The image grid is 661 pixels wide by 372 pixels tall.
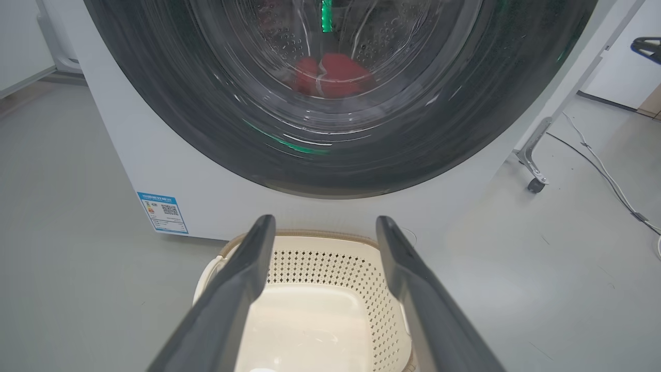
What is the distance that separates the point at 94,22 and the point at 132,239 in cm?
37.9

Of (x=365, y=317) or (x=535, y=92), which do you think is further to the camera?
(x=365, y=317)

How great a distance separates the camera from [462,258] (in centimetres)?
61.1

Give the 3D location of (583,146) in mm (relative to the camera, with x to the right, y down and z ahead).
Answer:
(1415, -189, 1366)

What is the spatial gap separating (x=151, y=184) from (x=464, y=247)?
0.689 meters

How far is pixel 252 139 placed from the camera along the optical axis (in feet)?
1.086

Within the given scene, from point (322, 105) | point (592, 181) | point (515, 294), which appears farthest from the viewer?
point (592, 181)

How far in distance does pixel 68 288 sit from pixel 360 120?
1.732ft

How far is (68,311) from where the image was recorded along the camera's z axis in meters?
0.365

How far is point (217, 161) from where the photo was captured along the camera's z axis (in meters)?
0.343

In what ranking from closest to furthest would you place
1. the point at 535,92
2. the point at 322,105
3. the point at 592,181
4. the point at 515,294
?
the point at 535,92, the point at 322,105, the point at 515,294, the point at 592,181

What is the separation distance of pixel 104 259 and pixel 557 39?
69.5 centimetres

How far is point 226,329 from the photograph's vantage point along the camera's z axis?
0.197 feet

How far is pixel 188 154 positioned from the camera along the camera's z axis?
36.3cm

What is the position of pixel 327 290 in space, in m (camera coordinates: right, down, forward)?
(-0.004, 0.201, 0.466)

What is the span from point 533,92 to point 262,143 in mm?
310

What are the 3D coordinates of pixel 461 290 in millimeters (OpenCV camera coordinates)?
(282, 236, 544)

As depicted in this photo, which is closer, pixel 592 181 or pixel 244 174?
pixel 244 174

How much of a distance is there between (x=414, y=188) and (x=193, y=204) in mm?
365

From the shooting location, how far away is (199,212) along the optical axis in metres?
0.444

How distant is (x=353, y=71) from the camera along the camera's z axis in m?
0.351

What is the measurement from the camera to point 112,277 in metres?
0.416

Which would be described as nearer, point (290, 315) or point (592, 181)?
point (290, 315)
